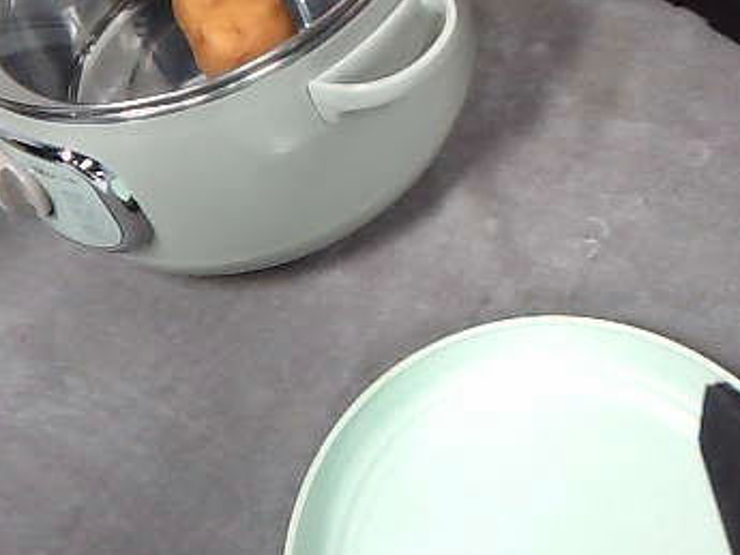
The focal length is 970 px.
Estimate depth: the green plate near column 539, row 534. -> 0.383 m
the camera and pixel column 11, row 281 less than 0.7 m apart? Yes or no? -> yes
What depth does the camera see pixel column 481, row 200 at? -> 0.481 m
What's the camera-distance offset of pixel column 603, row 39 beyond pixel column 558, row 538? -> 0.139 m
